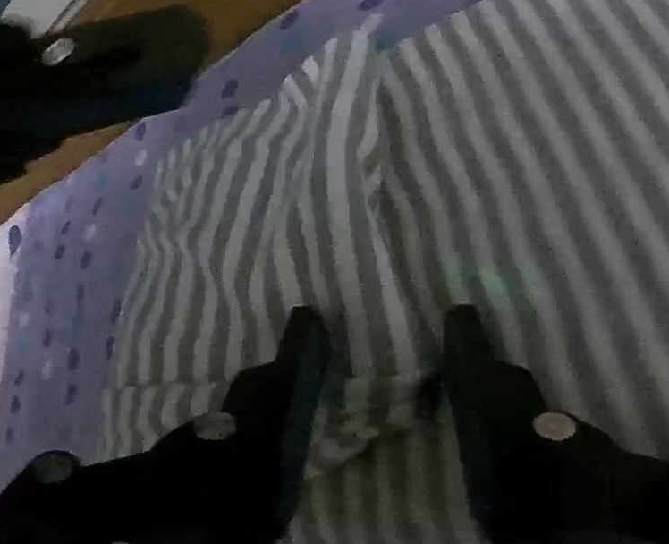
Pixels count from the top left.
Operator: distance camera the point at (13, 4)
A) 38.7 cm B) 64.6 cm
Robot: A
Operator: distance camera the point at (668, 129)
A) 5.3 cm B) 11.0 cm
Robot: B
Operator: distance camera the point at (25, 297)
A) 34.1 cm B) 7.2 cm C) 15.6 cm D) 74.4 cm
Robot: A
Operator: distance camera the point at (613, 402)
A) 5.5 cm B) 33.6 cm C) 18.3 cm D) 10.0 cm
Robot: D
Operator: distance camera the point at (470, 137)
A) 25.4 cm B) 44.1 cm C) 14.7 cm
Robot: C
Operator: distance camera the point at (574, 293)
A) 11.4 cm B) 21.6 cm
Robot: A
